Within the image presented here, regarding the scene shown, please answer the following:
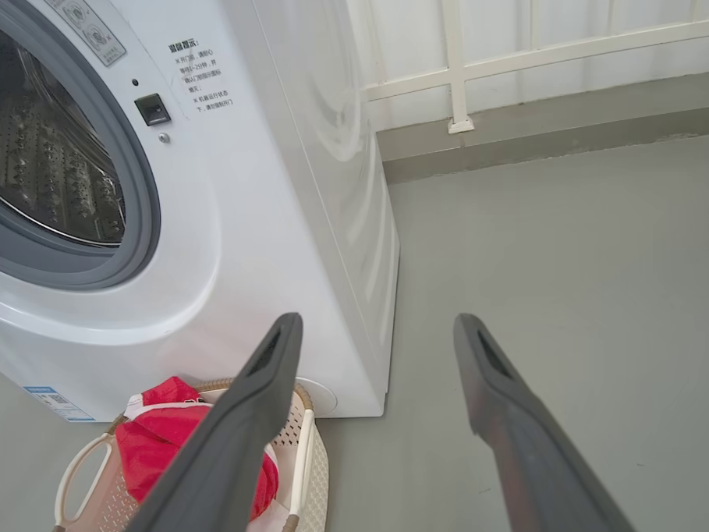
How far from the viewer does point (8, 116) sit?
0.61m

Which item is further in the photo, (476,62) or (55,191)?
(476,62)

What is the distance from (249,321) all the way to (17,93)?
1.884ft

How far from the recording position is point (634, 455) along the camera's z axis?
0.41 m

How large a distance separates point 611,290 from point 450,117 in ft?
2.41

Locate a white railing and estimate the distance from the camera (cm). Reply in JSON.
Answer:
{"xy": [571, 49], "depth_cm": 97.5}

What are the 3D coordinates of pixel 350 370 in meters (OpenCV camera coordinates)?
(-0.004, 0.122, 0.449)

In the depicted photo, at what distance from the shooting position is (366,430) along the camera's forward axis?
0.52 meters

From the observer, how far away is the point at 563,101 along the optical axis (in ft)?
3.49

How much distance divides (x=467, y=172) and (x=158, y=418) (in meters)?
0.89

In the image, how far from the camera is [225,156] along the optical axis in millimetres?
296

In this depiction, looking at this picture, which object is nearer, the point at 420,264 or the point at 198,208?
the point at 198,208

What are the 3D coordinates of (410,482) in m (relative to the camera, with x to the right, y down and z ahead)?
(0.068, 0.261, 0.448)

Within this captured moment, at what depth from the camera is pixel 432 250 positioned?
31.67 inches

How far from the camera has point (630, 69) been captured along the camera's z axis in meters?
1.03

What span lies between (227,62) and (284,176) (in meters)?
0.08

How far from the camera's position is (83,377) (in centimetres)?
54.1
